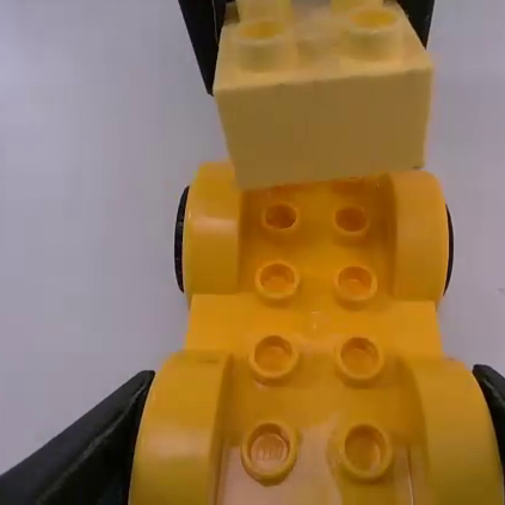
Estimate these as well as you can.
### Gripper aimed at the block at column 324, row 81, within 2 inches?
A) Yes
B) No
B) No

